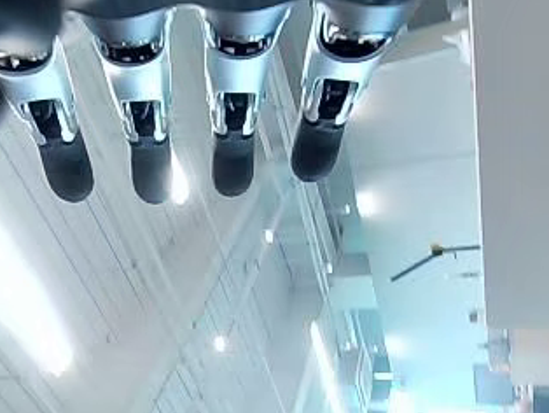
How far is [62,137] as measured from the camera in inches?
5.59

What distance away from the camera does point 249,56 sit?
136mm

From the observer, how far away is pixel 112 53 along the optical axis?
0.119 m

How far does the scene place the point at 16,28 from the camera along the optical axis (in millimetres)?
62

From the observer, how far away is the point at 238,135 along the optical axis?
0.163 m

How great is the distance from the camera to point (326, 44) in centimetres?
12.6

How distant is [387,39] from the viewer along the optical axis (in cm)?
11.8

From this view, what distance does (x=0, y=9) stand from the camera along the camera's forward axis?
58mm
